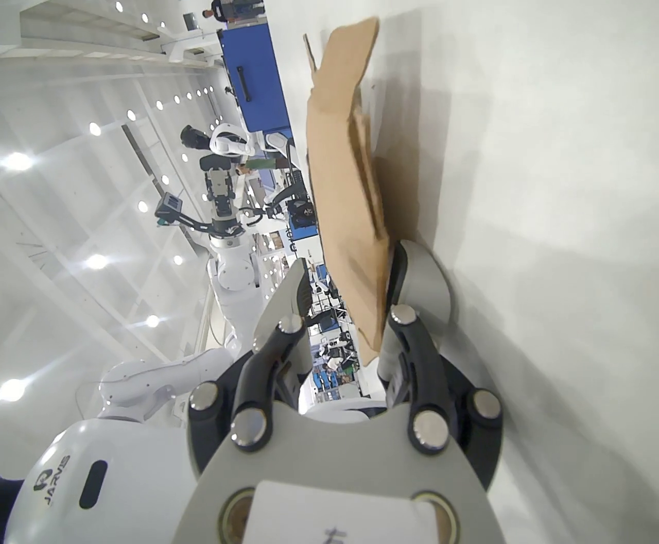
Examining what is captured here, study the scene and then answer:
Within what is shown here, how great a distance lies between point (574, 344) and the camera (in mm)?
46

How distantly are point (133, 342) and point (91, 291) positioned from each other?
1171 millimetres

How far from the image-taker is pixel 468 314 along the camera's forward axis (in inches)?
3.09

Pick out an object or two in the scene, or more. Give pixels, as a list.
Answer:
- carton [340, 170]

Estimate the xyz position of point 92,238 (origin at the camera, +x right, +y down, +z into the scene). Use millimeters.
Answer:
(-4243, -378, 3919)

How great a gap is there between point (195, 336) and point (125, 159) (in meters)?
4.14

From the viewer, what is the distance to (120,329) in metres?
4.12

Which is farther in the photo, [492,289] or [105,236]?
[105,236]

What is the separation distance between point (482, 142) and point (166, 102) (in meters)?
8.05

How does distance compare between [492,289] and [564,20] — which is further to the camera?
[492,289]

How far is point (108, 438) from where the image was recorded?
376mm

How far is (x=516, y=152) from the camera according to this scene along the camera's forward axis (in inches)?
1.96

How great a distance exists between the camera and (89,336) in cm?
358.7

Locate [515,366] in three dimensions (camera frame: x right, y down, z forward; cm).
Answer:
(4.4, 2.7, 6.3)

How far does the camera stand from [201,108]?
6231 mm

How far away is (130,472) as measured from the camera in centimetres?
35.2

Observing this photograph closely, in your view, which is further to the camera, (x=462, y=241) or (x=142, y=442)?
(x=142, y=442)

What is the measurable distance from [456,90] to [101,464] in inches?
24.25
